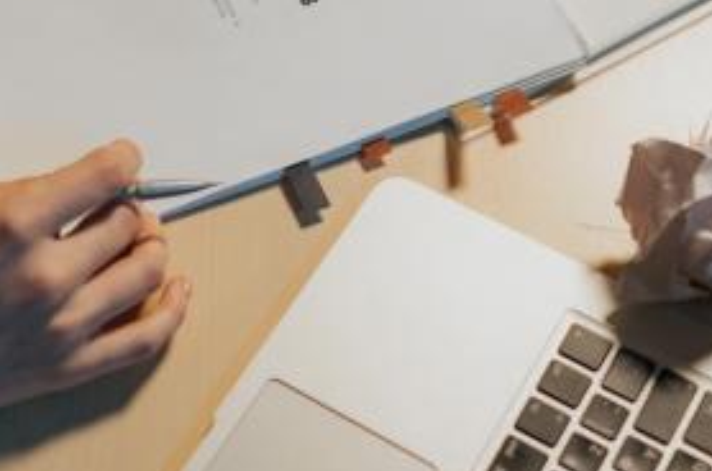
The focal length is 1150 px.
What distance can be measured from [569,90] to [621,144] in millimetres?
41

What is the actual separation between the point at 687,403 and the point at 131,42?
331 mm

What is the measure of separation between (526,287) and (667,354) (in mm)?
71

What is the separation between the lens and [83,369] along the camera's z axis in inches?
20.8

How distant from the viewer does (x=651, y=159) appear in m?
0.55

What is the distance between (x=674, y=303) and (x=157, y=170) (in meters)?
0.26

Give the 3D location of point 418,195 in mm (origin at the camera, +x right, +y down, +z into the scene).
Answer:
(32, -21, 586)

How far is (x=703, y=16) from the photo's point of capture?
644mm

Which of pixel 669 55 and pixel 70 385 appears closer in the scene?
pixel 70 385

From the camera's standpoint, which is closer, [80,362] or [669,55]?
[80,362]

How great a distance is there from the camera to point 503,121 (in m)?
0.61

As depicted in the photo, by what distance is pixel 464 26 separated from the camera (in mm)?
612

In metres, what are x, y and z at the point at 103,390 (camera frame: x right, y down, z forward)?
(-0.12, 0.07, 0.54)

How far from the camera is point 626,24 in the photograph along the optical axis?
62 centimetres

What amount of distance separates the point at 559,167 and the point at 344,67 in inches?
4.9

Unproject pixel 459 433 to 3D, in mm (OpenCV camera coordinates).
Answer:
(46, 89, 527)

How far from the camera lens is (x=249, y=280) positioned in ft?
1.87

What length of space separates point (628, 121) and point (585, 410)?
17 centimetres

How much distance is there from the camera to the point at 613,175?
604 millimetres

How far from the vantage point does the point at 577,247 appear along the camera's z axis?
0.58m
